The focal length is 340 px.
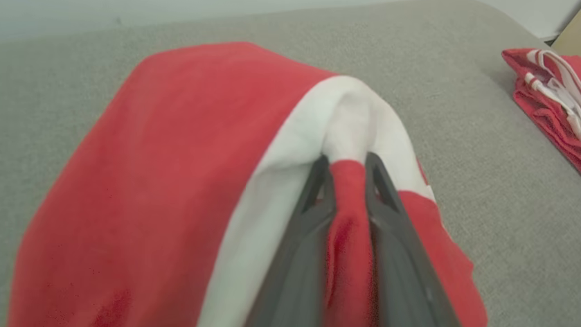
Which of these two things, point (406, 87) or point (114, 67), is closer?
point (114, 67)

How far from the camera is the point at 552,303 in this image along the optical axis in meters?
0.193

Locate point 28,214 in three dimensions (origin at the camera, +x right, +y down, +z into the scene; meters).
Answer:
(-0.128, 0.025, 0.180)

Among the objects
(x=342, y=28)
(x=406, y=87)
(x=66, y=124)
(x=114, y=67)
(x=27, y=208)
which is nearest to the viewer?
(x=27, y=208)

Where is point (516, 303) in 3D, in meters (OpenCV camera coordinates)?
(0.137, 0.086, 0.188)

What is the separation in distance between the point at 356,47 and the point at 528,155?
0.187 m

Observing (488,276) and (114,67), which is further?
(114,67)

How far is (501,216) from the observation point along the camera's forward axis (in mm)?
222

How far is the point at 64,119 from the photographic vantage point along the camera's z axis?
0.726 ft

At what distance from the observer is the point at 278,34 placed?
0.321 metres

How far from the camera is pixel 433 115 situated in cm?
27.3

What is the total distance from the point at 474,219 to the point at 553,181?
0.103m

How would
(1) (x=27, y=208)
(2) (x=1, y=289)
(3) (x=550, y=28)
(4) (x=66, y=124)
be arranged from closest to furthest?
(2) (x=1, y=289), (1) (x=27, y=208), (4) (x=66, y=124), (3) (x=550, y=28)

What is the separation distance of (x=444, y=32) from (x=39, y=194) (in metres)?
0.413

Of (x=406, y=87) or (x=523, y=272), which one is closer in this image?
(x=523, y=272)

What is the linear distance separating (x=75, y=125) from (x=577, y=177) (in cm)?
38.5

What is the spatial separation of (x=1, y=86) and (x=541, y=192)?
1.293ft

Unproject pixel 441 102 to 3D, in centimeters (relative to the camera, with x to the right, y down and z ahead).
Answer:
(13.6, -5.5, 28.5)

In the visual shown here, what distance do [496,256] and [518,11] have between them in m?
0.924

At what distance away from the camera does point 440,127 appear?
265 mm

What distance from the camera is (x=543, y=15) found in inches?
35.16

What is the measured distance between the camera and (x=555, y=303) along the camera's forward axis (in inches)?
7.60

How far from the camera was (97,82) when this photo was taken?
0.809 feet
